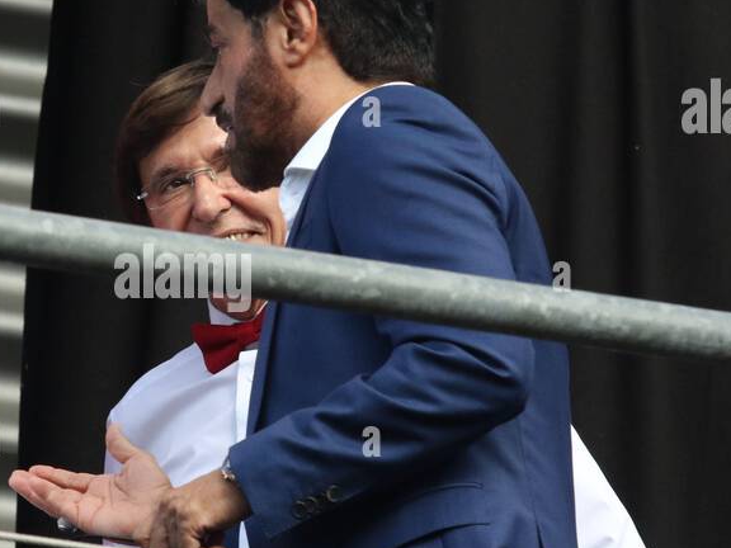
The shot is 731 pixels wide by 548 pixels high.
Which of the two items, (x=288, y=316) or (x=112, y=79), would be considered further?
(x=112, y=79)

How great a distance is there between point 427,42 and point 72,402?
3.35 meters

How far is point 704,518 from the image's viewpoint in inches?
365

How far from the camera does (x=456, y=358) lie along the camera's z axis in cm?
428

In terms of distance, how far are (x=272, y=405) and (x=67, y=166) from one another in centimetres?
389

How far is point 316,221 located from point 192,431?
1473 mm

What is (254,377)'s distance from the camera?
471 centimetres

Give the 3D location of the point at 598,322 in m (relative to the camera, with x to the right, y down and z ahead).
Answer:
(0.16, 0.03, 3.60)

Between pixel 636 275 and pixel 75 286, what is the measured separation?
117 centimetres

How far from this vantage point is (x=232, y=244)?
353 centimetres

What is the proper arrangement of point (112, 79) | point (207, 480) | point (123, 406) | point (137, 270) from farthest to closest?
point (112, 79), point (123, 406), point (207, 480), point (137, 270)

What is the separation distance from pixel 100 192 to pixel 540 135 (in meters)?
1.02

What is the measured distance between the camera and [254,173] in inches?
202

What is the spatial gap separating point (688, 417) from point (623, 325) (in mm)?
5698

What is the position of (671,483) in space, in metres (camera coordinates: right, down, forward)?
(0.53, 0.37, 9.19)

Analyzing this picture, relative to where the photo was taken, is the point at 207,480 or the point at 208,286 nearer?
the point at 208,286

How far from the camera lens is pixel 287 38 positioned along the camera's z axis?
5.07 meters

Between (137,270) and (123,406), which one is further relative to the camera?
(123,406)

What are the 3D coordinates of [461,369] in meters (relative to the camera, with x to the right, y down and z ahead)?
(0.08, 0.08, 4.28)

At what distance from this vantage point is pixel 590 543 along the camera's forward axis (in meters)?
5.44

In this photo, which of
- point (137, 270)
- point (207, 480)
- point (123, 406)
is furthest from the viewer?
point (123, 406)

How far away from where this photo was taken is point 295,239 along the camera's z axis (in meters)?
4.74

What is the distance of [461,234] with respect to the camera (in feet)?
14.7
